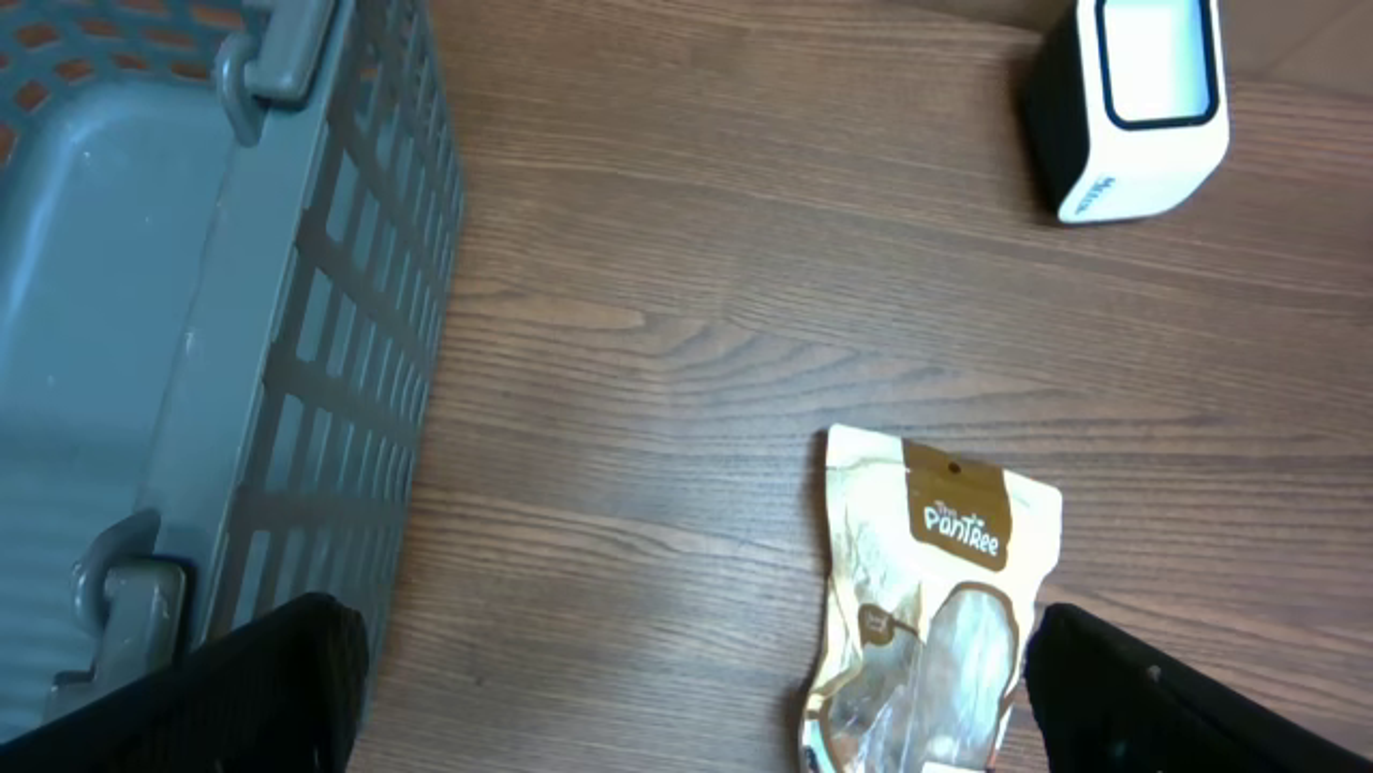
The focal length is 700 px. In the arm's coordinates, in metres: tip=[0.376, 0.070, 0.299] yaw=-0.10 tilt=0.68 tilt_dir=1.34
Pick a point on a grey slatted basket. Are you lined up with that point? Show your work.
Grey slatted basket: at (230, 217)
Where the gripper would land, going straight down: (631, 563)
Error right in the picture ≈ -0.099 m
Error up in the picture ≈ 0.084 m
Picture right, in the arm's axes = (cos(yaw), sin(yaw)) = (cos(-0.10), sin(-0.10)) = (0.995, -0.100)
Picture up, in the arm's axes = (-sin(yaw), cos(yaw)) = (0.100, 0.995)
Move = error right × picture right + error up × picture up = -0.099 × (0.995, -0.100) + 0.084 × (0.100, 0.995) = (-0.090, 0.093) m
Goal = tip + move = (0.376, 0.070) + (-0.090, 0.093) = (0.286, 0.163) m
Distance to move = √((-0.090)² + 0.093²) = 0.129 m
Lined up (within 0.02 m)? 0.129 ≥ 0.02, so no
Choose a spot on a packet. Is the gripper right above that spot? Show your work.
Packet: at (947, 524)
Where the gripper would land, going straight down: (631, 563)
Error right in the picture ≈ 0.168 m
Error up in the picture ≈ 0.022 m
Picture right, in the arm's axes = (cos(yaw), sin(yaw)) = (cos(-0.10), sin(-0.10)) = (0.995, -0.100)
Picture up, in the arm's axes = (-sin(yaw), cos(yaw)) = (0.100, 0.995)
Move = error right × picture right + error up × picture up = 0.168 × (0.995, -0.100) + 0.022 × (0.100, 0.995) = (0.169, 0.005) m
Goal = tip + move = (0.376, 0.070) + (0.169, 0.005) = (0.545, 0.075) m
Distance to move = √(0.169² + 0.005²) = 0.169 m
Lined up (within 0.02 m)? 0.169 ≥ 0.02, so no
